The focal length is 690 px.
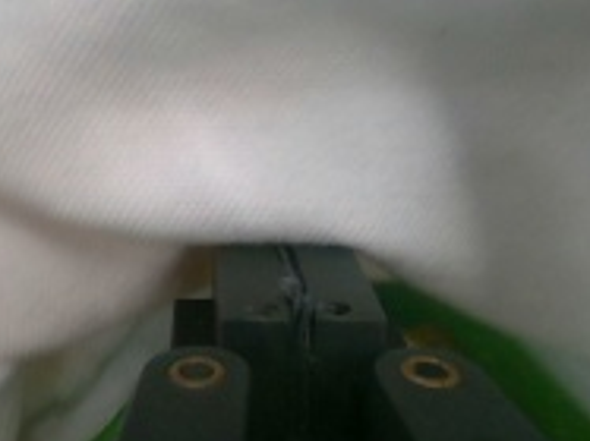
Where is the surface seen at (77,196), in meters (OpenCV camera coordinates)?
(-0.026, -0.003, 0.081)

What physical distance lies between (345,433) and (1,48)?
0.186 feet

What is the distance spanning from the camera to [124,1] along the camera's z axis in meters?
0.068

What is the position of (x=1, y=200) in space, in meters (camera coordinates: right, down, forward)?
(-0.036, -0.003, 0.081)

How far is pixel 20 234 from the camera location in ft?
0.276

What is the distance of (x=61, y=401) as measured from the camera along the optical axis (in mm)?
92

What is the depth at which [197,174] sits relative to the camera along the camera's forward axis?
0.085 metres

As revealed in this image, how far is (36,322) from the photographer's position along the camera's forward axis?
0.086 m

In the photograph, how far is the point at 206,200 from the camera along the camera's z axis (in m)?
0.086

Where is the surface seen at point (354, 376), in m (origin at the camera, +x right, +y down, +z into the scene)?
(0.006, 0.017, 0.076)

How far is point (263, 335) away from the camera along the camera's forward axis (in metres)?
0.075

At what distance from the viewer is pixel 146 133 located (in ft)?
0.271

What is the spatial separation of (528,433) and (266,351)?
0.089 ft

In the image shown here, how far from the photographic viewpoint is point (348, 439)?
0.078m
